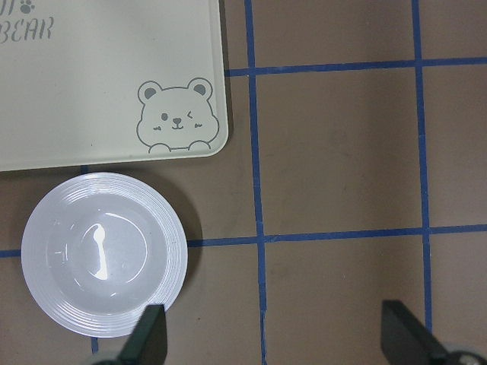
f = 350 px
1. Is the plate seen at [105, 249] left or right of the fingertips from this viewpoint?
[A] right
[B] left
B
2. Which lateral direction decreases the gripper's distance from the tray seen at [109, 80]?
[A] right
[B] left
B
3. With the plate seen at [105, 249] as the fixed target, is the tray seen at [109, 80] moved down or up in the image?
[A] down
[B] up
A
